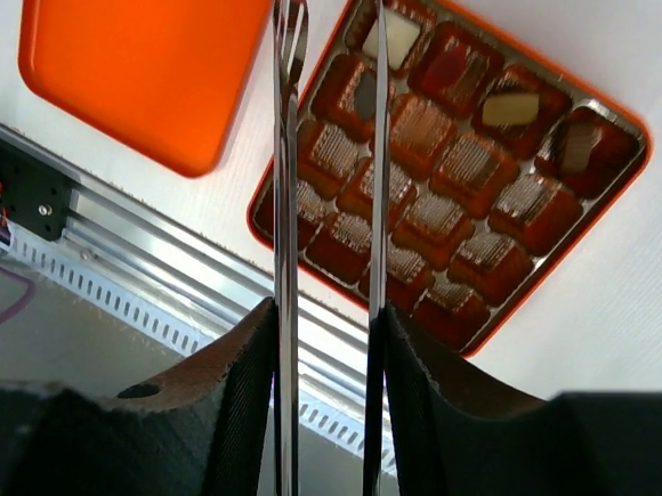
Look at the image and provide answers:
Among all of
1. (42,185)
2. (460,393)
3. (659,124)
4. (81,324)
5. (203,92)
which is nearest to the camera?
(460,393)

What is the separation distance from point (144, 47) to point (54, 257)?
232 mm

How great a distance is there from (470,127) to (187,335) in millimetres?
318

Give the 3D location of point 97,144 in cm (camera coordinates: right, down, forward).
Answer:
(-19.9, -8.9, 38.3)

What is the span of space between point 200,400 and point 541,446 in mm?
45

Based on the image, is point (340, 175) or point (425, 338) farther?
point (340, 175)

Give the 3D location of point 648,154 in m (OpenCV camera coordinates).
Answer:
(0.163, -0.048, 0.225)

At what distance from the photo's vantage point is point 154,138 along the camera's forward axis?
36.5 cm

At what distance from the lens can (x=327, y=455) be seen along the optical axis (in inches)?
17.43

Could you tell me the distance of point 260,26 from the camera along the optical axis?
12.20 inches

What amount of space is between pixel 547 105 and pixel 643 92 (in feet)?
0.213

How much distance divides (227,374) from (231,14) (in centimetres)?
30.1

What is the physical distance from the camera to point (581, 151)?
251 millimetres

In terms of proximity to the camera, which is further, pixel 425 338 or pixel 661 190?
pixel 661 190

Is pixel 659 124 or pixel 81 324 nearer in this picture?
pixel 659 124

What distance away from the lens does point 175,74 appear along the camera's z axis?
34.0 cm

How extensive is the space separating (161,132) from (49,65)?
0.360 feet

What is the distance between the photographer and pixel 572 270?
314mm

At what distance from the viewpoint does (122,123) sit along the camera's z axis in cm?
36.8

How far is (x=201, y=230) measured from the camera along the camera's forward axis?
386 mm

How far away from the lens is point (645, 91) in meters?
0.264

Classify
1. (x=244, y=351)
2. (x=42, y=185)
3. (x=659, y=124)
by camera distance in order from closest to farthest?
(x=244, y=351), (x=659, y=124), (x=42, y=185)

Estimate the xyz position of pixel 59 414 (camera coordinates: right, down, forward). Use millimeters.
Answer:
(-22, 13, 35)
